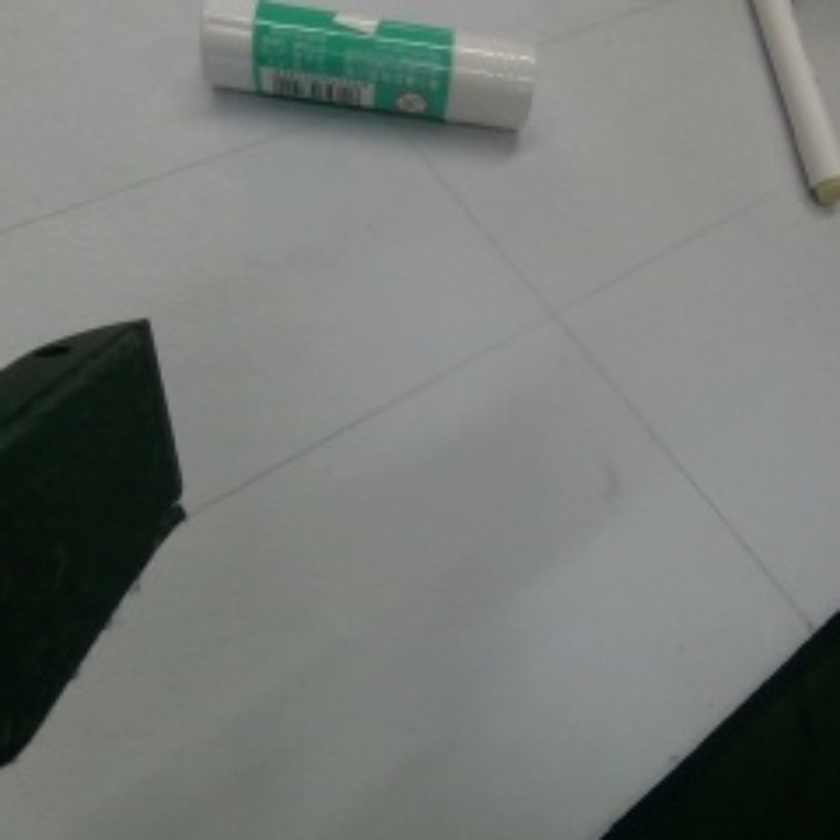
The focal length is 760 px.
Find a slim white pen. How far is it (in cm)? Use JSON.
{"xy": [824, 166], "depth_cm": 25.7}
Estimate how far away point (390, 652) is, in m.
0.162
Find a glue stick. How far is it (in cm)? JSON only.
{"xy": [344, 61], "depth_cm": 21.5}
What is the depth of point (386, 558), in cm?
17.1
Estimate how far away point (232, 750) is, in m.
0.147
